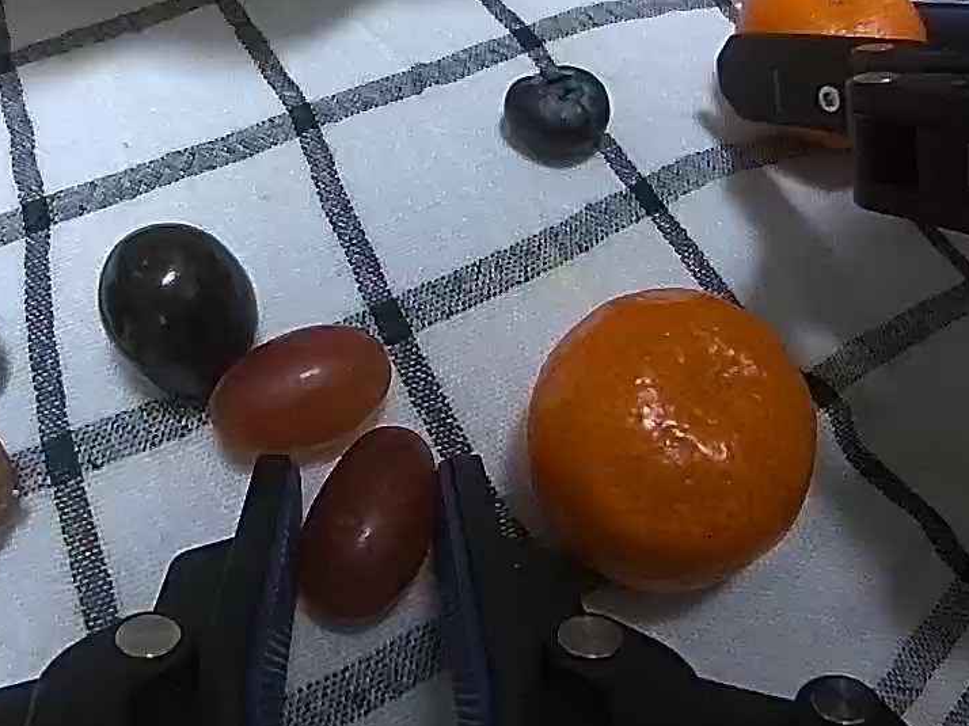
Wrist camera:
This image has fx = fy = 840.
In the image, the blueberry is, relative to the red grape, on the right.
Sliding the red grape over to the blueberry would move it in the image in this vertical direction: up.
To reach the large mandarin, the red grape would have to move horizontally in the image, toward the right.
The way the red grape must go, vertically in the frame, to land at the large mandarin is up.
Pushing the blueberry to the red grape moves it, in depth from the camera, closer
